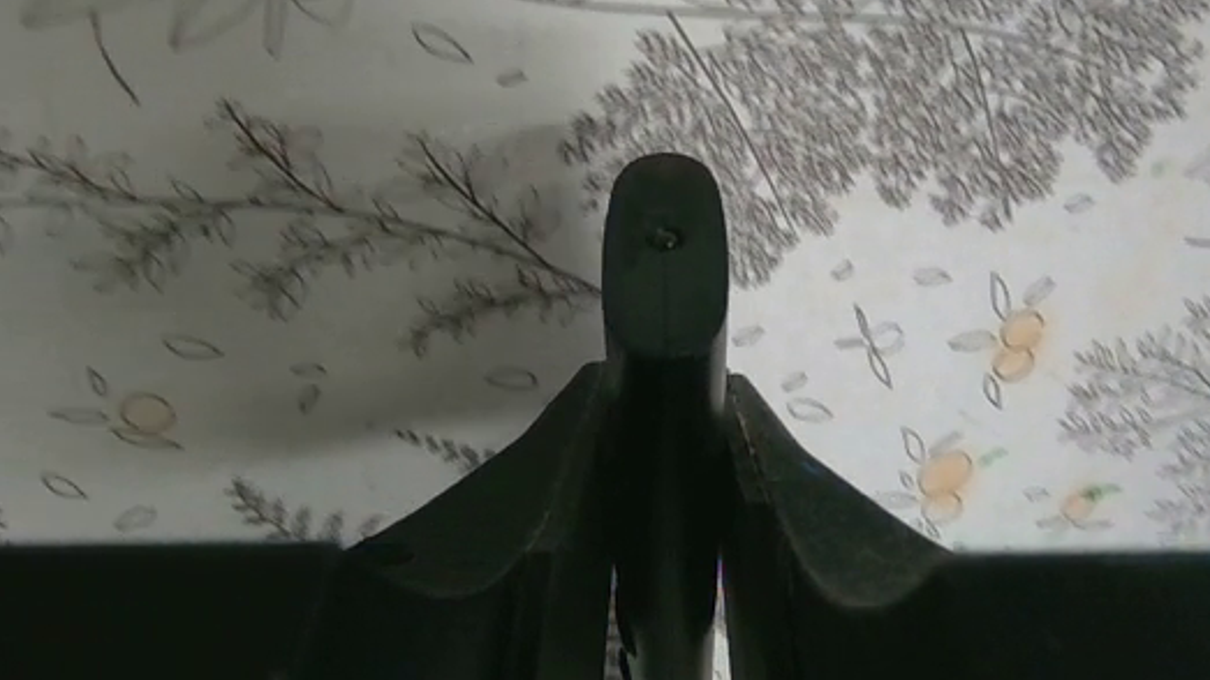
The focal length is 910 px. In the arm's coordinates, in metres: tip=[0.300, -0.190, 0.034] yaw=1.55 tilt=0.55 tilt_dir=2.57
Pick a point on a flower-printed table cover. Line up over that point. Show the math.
Flower-printed table cover: pixel (331, 1)
Where the gripper would land: (640, 344)
Error right in the image ≈ -0.044 m
Error up in the image ≈ 0.062 m
Image right, in the arm's axes = (cos(yaw), sin(yaw)) = (cos(1.55), sin(1.55)) = (0.021, 1.000)
Image up, in the arm's axes = (-sin(yaw), cos(yaw)) = (-1.000, 0.021)
Move = error right × image right + error up × image up = -0.044 × (0.021, 1.000) + 0.062 × (-1.000, 0.021) = (-0.063, -0.043) m
Target = tip + move = (0.300, -0.190) + (-0.063, -0.043) = (0.237, -0.233) m
Distance to move = √((-0.063)² + (-0.043)²) = 0.076 m
Lined up before the move (within 0.02 m)? 0.076 ≥ 0.02, so no
